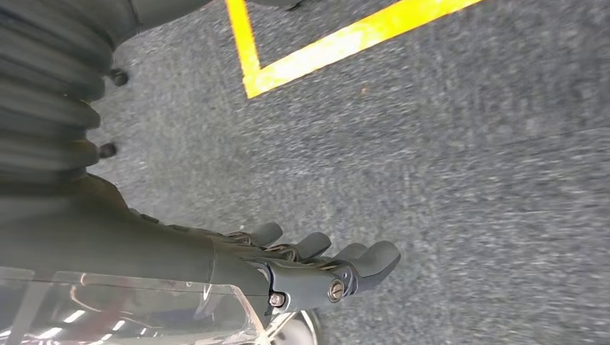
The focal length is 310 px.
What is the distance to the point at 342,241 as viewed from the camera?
3.098ft

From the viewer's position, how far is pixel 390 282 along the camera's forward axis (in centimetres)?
88.6
